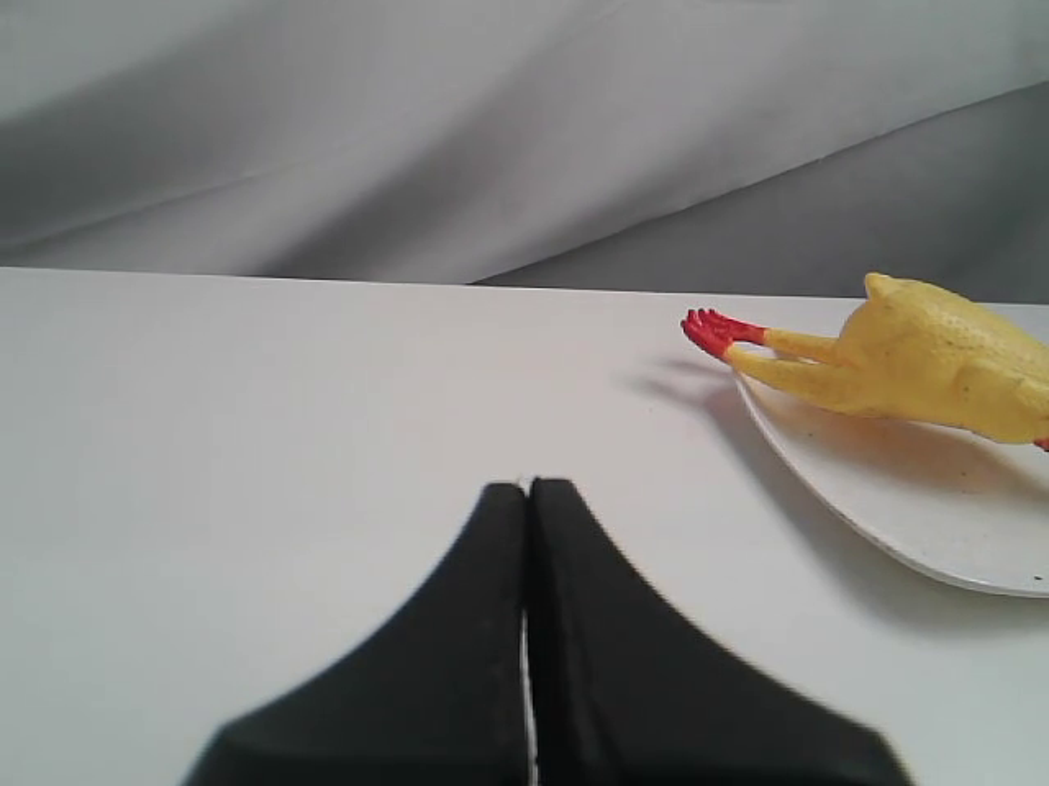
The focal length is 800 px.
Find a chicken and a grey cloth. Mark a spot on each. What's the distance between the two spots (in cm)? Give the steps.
Chicken: pixel (923, 356), depth ≈ 44.7 cm
Grey cloth: pixel (941, 200), depth ≈ 91.0 cm
Difference in the image plane ≈ 30.3 cm
Depth difference = 91.0 − 44.7 = 46.3 cm
Distance = √(difference in the image plane² + depth difference²) = √(30.3² + 46.3²) = 55.3 cm
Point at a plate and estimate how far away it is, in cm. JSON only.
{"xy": [953, 500], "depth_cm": 45.5}
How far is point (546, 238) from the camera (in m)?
0.914
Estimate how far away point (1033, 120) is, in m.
0.863
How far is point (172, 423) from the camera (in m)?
0.493
